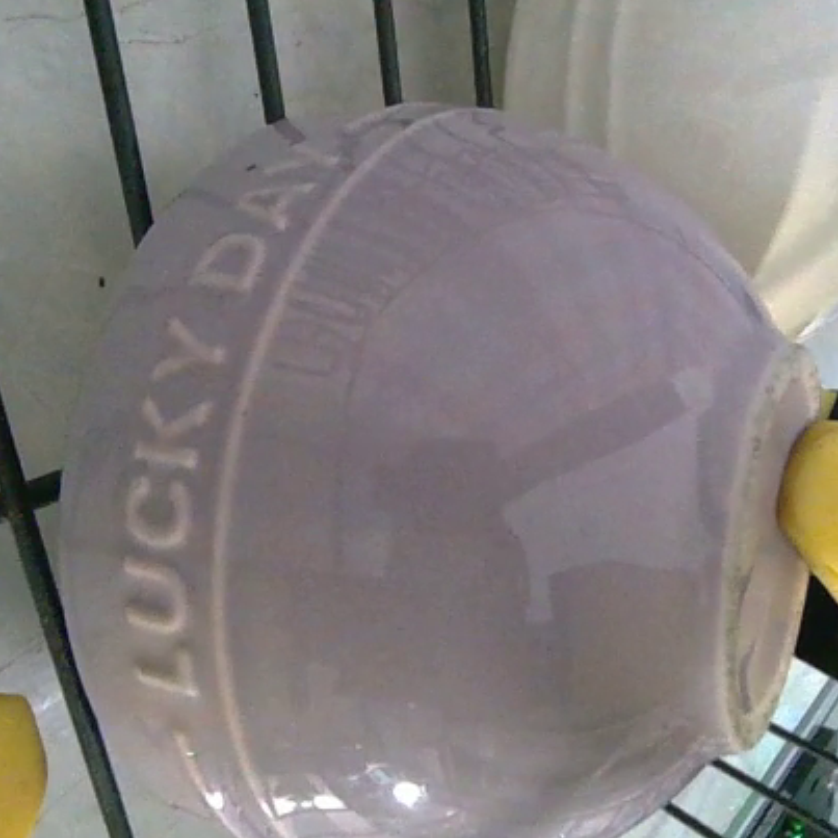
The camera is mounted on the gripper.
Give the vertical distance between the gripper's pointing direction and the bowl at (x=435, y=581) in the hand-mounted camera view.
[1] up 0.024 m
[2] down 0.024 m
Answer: 1
